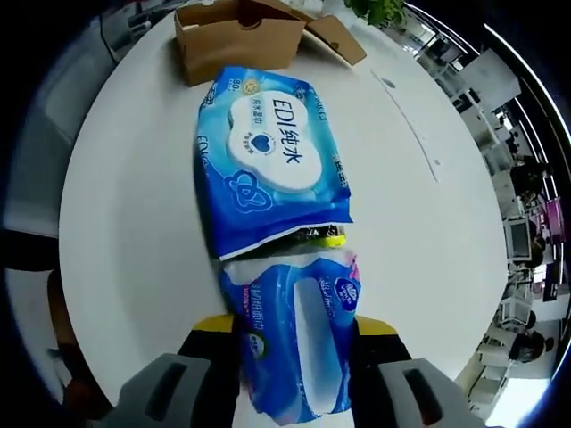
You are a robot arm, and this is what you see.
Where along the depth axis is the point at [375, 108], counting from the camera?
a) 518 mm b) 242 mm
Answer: b
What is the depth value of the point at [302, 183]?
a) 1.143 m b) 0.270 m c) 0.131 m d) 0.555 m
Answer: c
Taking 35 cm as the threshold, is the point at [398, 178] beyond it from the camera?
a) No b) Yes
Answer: a
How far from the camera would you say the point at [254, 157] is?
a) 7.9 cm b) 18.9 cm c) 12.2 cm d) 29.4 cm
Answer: c
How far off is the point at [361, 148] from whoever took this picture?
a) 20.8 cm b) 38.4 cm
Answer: a
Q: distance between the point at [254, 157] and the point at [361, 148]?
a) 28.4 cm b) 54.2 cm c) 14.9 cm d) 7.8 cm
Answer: c
